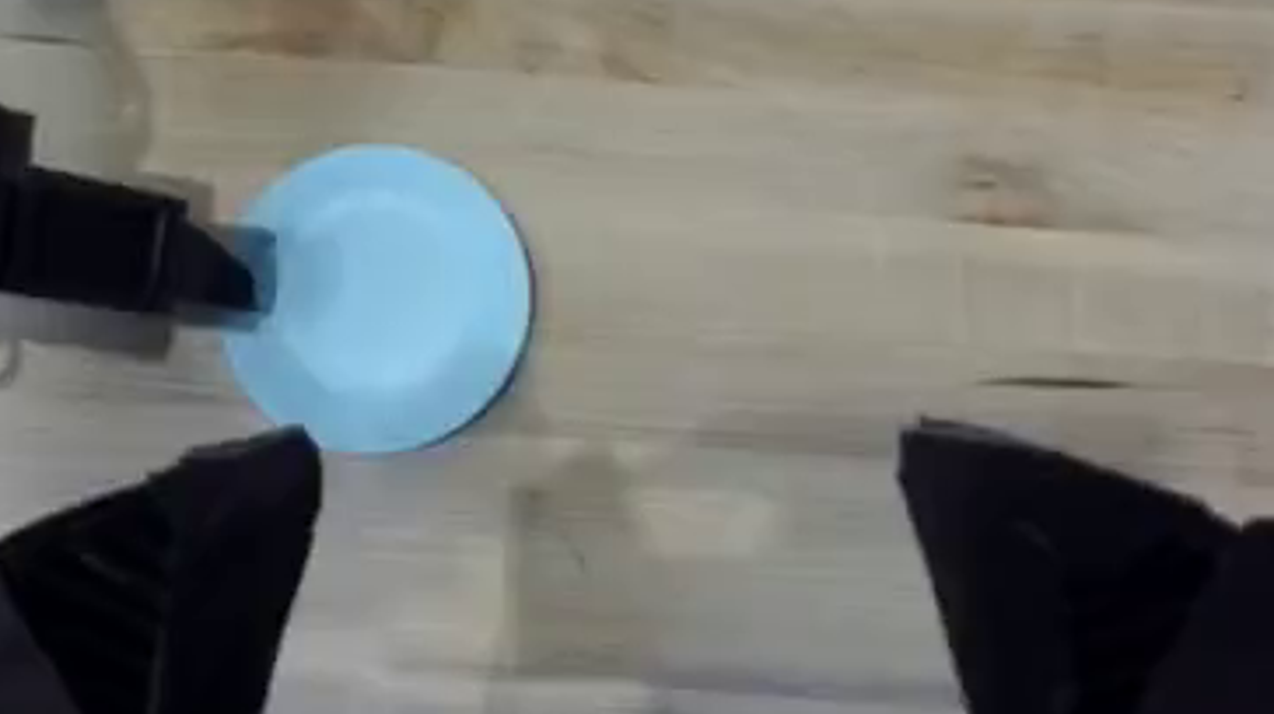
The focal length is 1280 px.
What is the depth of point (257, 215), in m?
0.48
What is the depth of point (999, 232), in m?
0.48
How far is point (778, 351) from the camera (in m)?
0.48
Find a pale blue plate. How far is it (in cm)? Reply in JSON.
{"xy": [379, 358], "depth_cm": 47.0}
